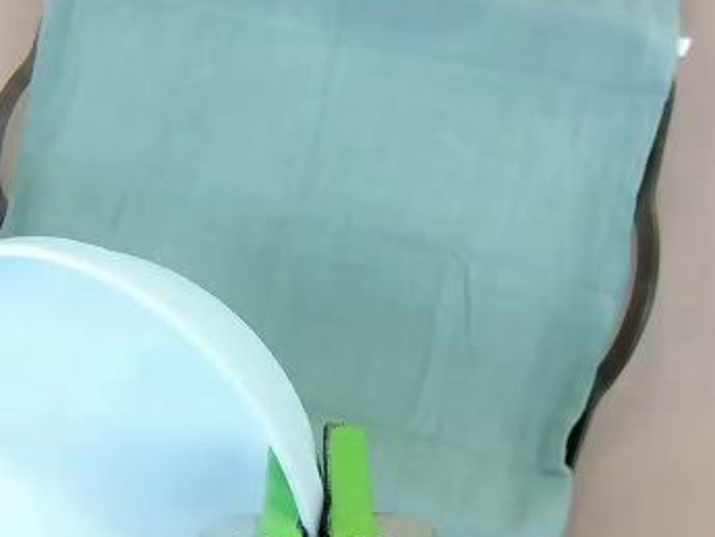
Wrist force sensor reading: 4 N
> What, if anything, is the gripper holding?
It is holding the rim of a round, whitish dish.
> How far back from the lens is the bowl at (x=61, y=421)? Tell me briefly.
Measured from the camera, the bowl at (x=61, y=421) is 16.5 cm away.
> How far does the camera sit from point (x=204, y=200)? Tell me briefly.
Point (x=204, y=200) sits 44.9 cm from the camera.
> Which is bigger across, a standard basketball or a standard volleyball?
A standard basketball is bigger across than a standard volleyball.
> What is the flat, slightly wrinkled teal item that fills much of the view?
It is a piece of cloth.
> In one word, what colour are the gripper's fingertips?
Green
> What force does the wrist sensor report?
4 newtons
